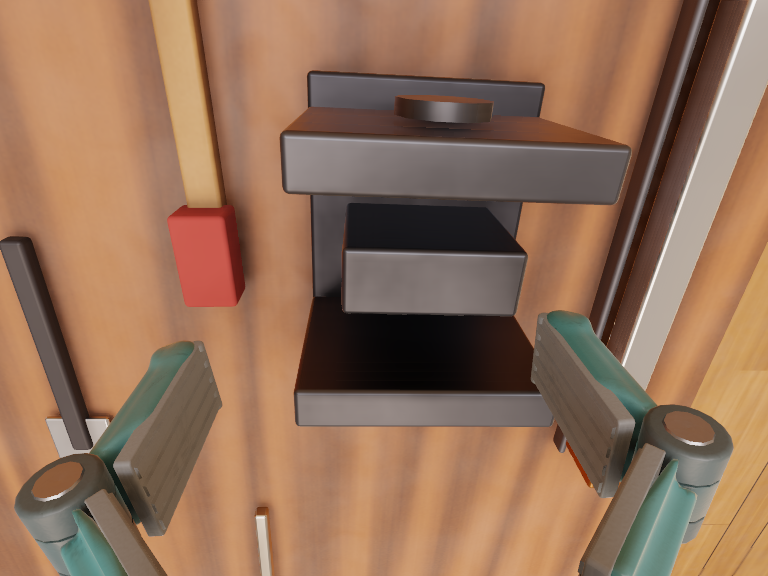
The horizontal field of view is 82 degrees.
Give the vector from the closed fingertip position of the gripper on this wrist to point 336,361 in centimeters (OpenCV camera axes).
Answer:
(-1.4, 0.5, 2.4)

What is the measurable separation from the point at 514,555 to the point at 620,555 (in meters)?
0.29

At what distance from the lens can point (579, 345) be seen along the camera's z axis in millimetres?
112

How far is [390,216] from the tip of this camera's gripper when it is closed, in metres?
0.06

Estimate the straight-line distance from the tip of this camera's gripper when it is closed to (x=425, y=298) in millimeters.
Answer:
27

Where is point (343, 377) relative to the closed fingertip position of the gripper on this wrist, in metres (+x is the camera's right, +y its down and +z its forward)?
(-0.011, 0.009, 0.016)

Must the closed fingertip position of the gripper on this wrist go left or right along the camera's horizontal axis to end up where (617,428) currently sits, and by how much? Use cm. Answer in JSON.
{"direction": "right", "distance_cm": 5.1}

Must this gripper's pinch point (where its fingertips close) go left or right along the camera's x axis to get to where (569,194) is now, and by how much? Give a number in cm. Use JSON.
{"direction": "right", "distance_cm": 5.2}

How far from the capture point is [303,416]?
0.15 meters

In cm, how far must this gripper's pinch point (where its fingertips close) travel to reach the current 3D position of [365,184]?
5.2

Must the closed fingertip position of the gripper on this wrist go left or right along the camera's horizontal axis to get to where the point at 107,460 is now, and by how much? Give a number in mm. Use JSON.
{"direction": "left", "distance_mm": 55}

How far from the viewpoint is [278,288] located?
20.9 centimetres

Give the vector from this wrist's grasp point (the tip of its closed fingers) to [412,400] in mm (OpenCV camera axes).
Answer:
(12, 16, 12)

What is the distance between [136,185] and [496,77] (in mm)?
152

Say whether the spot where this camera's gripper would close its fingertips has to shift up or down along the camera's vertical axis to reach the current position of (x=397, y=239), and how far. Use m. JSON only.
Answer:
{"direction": "up", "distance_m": 0.037}

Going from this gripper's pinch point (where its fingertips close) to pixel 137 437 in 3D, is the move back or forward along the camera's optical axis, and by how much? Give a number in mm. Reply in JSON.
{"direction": "back", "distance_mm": 39}

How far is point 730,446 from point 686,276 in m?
0.13

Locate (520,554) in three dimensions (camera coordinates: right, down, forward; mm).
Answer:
(96, 187, 312)

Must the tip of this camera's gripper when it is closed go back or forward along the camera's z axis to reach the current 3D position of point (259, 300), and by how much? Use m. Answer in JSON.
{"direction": "forward", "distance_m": 0.077}

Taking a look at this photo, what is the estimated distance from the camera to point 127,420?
0.326 ft
